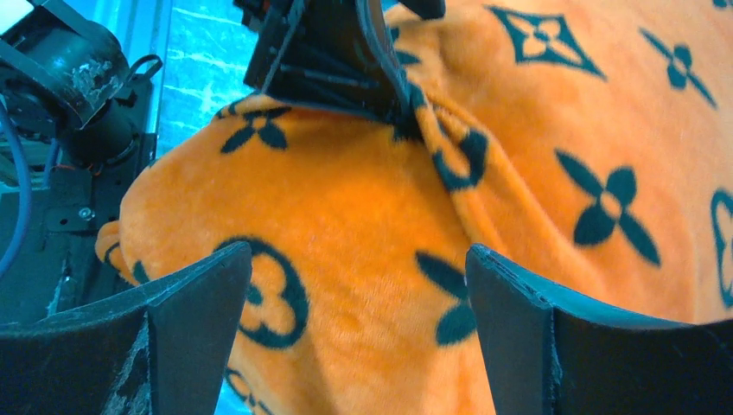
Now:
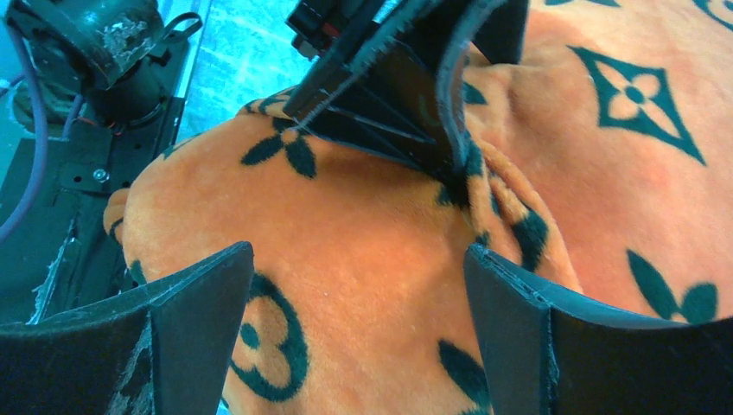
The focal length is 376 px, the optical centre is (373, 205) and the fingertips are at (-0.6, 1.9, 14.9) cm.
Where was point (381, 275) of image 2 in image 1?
[357, 210]
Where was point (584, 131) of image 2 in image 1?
[505, 69]
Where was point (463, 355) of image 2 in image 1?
[438, 260]
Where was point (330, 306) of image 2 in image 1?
[318, 246]
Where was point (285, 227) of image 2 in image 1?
[269, 193]
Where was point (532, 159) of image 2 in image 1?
[467, 96]
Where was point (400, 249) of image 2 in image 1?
[369, 186]
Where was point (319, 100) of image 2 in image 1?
[271, 60]
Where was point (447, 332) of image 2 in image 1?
[421, 244]
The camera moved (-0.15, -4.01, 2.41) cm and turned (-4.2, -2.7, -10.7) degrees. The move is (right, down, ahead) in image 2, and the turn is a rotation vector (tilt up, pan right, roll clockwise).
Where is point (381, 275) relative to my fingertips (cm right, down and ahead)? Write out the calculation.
In image 1: (357, 210)
Lens distortion: small
Without the rotation = (357, 210) rotated by (4.2, 2.7, 10.7) degrees = (377, 181)
Disparity in y = 181 − 275 = -94 px
Pixels from centre = 181 − 205 = -24 px
Depth = (focal length × move down − pixels from centre × move ahead) ÷ disparity = (376 × (-4.01) − (-24) × 2.41) ÷ (-94) = (-1507.76 − (-57.84)) ÷ (-94) = -1449.92 ÷ (-94) = 15.4 cm
Right of the camera = (x − centre x) × depth ÷ focal length = (381 − 373) × 15.4 ÷ 376 = 0.3 cm
Down from the camera = (y − centre y) × depth ÷ focal length = (275 − 205) × 15.4 ÷ 376 = 2.9 cm
Offset = (right, down, depth) − fingertips = (0.3, 2.9, 15.4) − (-0.6, 1.9, 14.9) = (0.9, 1.0, 0.5) cm
If I closed now, would that point be between the fingertips? maybe
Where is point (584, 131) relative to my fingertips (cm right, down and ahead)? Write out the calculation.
In image 1: (505, 69)
Lens distortion: small
Without the rotation = (505, 69) rotated by (4.2, 2.7, 10.7) degrees = (556, 64)
Disparity in y = 64 − 131 = -67 px
Pixels from centre = 64 − 205 = -141 px
Depth = (focal length × move down − pixels from centre × move ahead) ÷ disparity = (376 × (-4.01) − (-141) × 2.41) ÷ (-67) = (-1507.76 − (-339.81)) ÷ (-67) = -1167.95 ÷ (-67) = 17.4 cm
Right of the camera = (x − centre x) × depth ÷ focal length = (584 − 373) × 17.4 ÷ 376 = 9.8 cm
Down from the camera = (y − centre y) × depth ÷ focal length = (131 − 205) × 17.4 ÷ 376 = -3.4 cm
Offset = (right, down, depth) − fingertips = (9.8, -3.4, 17.4) − (-0.6, 1.9, 14.9) = (10.4, -5.3, 2.5) cm
If I closed now, would that point be between the fingertips? no
